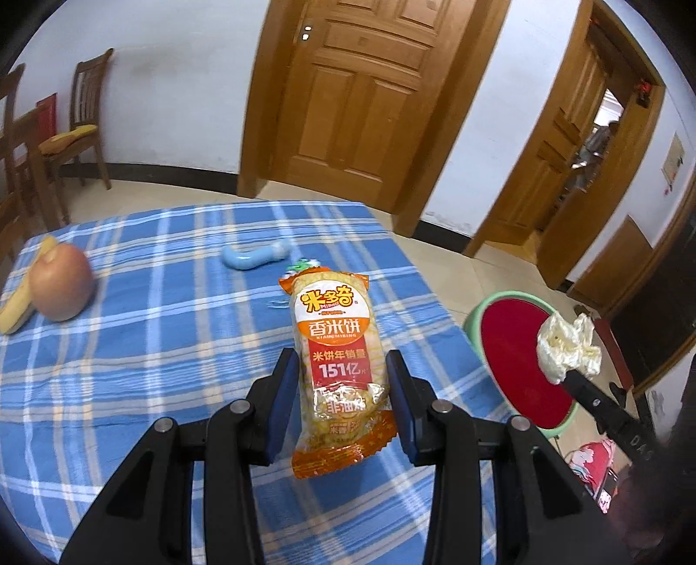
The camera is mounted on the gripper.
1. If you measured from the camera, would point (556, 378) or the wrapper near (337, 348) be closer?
The wrapper near (337, 348).
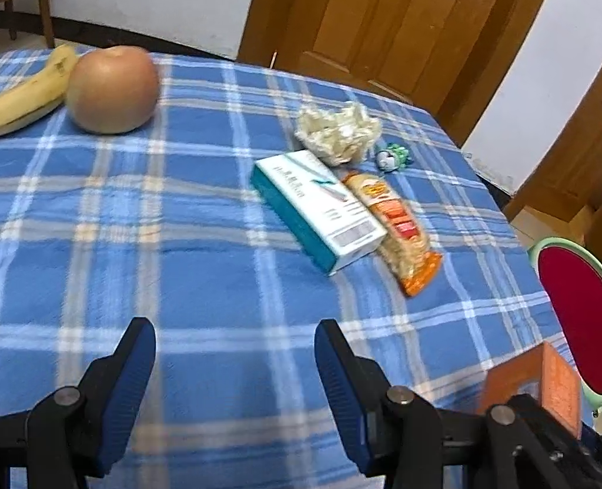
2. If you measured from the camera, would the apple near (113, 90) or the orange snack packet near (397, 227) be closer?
The apple.
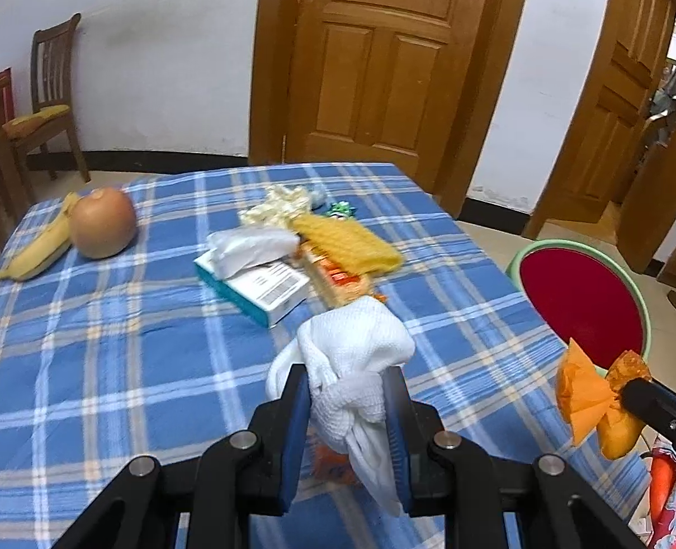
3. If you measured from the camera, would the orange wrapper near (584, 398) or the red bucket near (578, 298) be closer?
The orange wrapper.
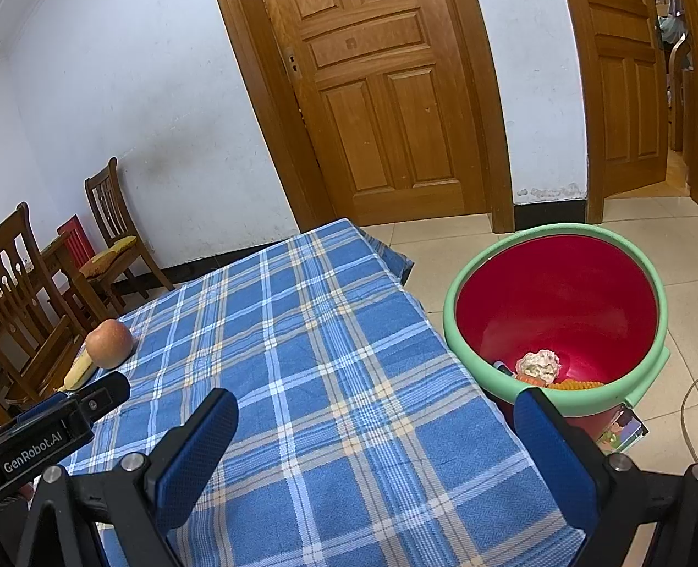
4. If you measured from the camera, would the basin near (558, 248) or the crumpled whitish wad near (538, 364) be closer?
The basin.
